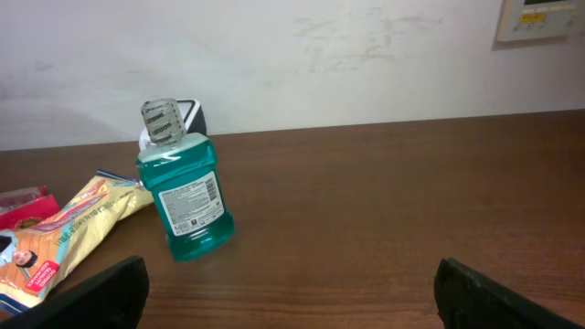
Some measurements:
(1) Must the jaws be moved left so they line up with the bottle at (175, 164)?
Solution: yes
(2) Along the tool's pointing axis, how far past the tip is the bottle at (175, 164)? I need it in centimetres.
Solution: 18.1 centimetres
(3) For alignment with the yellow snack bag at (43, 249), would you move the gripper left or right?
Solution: left
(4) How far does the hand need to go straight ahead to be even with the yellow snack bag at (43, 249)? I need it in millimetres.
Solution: 168 millimetres
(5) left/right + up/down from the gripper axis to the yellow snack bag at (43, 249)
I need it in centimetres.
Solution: left: 25.9 centimetres and down: 13.8 centimetres
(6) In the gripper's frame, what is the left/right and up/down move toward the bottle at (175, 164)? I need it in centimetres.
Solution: left: 10.9 centimetres and down: 4.5 centimetres
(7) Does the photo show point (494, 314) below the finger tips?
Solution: yes
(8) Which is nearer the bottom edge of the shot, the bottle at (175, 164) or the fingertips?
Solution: the fingertips
